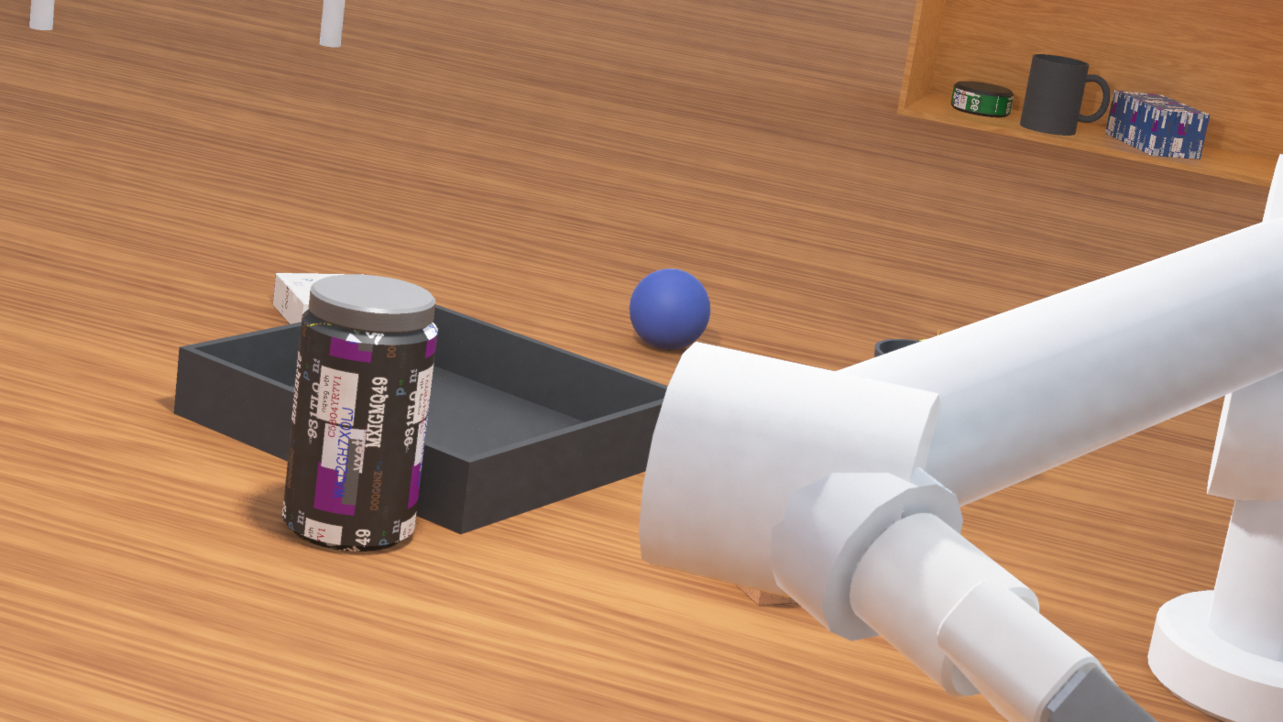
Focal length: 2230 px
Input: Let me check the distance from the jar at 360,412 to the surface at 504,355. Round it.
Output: 0.4 meters
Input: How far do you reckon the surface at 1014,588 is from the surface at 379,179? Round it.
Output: 1.4 meters
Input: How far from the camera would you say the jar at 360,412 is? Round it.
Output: 1.3 meters
